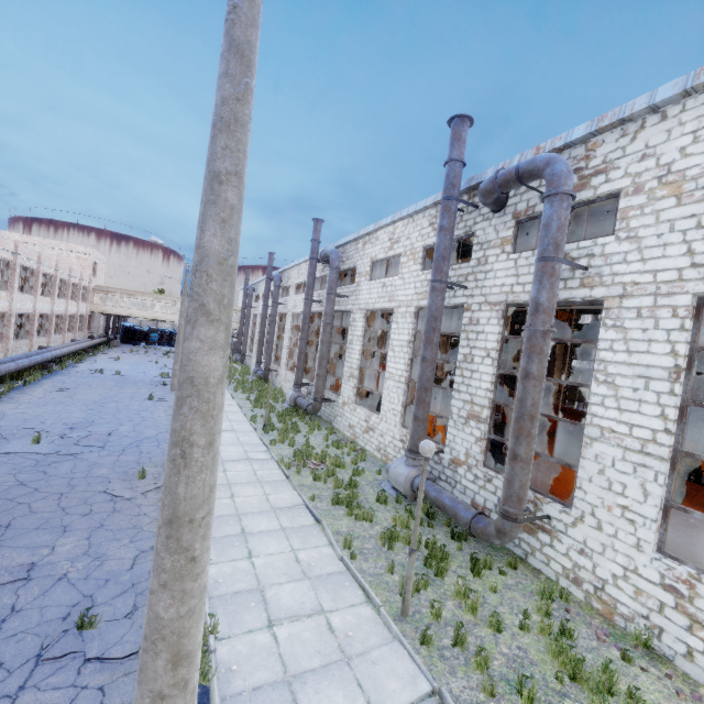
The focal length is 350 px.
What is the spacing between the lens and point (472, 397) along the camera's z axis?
11531 mm

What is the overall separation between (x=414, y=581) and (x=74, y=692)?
229 inches

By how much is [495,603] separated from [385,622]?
266cm

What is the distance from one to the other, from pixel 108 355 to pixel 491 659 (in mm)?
44192

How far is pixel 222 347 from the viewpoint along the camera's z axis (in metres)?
2.88

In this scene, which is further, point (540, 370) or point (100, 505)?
point (100, 505)

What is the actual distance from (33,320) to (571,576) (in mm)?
37442

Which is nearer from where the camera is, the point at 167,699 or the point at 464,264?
the point at 167,699

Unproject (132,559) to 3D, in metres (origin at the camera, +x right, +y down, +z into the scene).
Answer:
(-4.67, 4.41, 7.48)

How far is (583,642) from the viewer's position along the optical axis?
679 cm

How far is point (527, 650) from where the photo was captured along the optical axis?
643cm

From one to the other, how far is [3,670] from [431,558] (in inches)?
312

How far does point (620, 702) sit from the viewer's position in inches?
223

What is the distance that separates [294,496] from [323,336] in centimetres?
1083

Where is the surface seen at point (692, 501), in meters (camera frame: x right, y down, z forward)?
(8.48, 3.71, 8.77)

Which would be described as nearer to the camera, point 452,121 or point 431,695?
point 431,695

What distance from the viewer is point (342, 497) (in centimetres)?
1102

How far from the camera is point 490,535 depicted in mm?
8914

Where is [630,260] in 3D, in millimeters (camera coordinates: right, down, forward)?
(6204, -2044, 7832)

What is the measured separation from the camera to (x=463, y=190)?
41.4 ft

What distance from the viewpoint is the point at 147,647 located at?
2848 millimetres

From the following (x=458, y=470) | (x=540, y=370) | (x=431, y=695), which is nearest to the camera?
(x=431, y=695)

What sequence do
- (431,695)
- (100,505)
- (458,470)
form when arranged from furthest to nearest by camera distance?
(458,470)
(100,505)
(431,695)
